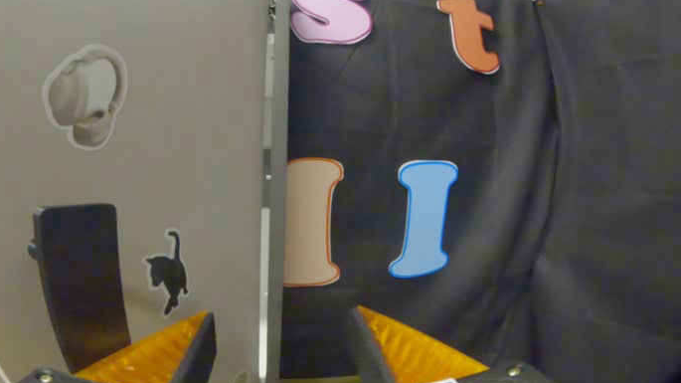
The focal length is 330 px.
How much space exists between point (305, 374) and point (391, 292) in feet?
1.13

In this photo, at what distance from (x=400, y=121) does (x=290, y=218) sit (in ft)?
1.11

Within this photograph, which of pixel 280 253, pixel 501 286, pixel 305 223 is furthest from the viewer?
pixel 501 286

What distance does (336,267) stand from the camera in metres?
0.69

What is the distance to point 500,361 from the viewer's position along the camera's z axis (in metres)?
0.84

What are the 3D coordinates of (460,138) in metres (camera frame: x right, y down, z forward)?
(0.298, -0.140, 0.733)

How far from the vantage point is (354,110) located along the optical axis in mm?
664

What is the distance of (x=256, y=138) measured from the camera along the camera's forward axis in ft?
0.91

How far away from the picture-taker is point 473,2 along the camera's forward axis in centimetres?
73.6

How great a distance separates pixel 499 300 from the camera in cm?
81.5

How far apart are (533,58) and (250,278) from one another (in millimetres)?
1015

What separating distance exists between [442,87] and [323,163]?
36.8cm

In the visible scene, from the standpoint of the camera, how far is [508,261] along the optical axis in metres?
0.79

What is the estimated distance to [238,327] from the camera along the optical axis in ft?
0.85

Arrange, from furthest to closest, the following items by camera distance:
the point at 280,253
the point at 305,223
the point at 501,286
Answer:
the point at 501,286 > the point at 305,223 > the point at 280,253

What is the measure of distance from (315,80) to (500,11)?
0.69 m

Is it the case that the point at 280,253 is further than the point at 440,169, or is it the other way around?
the point at 440,169

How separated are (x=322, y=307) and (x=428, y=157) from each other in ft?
1.51

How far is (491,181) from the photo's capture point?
761mm

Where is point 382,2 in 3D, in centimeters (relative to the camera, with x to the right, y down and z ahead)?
(13.0, -52.6, 66.6)

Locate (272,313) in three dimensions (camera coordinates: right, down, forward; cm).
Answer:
(-6.4, 14.3, 30.0)

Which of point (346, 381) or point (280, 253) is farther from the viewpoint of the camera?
point (346, 381)
